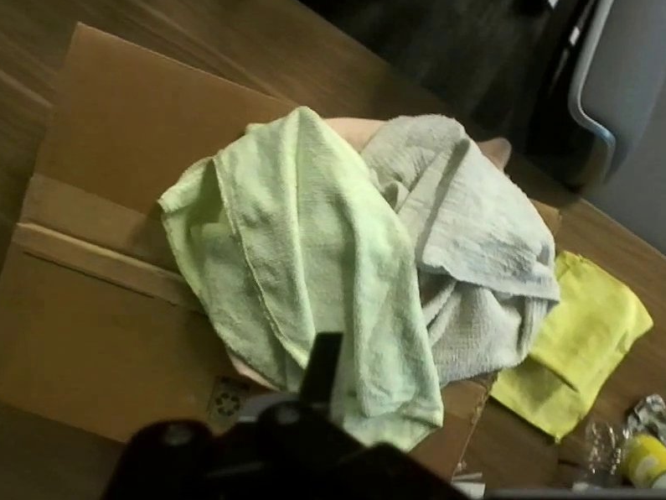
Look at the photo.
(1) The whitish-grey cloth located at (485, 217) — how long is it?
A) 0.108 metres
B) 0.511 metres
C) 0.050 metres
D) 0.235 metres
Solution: D
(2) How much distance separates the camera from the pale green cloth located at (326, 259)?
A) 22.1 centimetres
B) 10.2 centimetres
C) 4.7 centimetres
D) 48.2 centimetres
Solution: D
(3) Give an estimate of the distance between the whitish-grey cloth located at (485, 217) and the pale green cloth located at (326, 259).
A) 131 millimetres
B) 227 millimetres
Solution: A
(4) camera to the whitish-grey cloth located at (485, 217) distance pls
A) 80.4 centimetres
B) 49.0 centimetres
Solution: B
